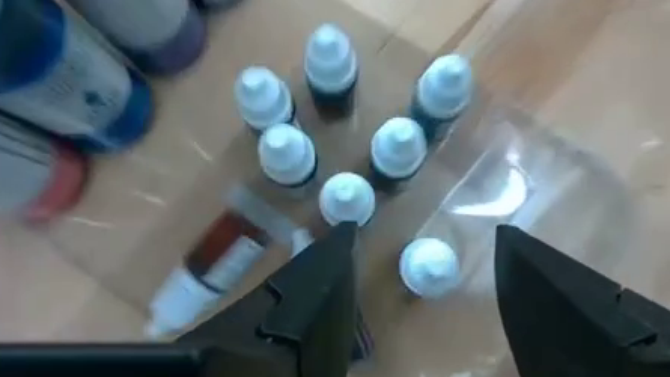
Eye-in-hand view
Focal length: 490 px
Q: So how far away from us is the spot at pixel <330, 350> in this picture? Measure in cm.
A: 7.7 centimeters.
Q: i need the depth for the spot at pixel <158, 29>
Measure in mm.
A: 175 millimeters, roughly.
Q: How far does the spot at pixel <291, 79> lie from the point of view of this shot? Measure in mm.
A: Around 201 millimeters.
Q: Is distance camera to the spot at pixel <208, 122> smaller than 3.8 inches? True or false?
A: false
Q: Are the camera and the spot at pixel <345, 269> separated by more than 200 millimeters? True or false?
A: false
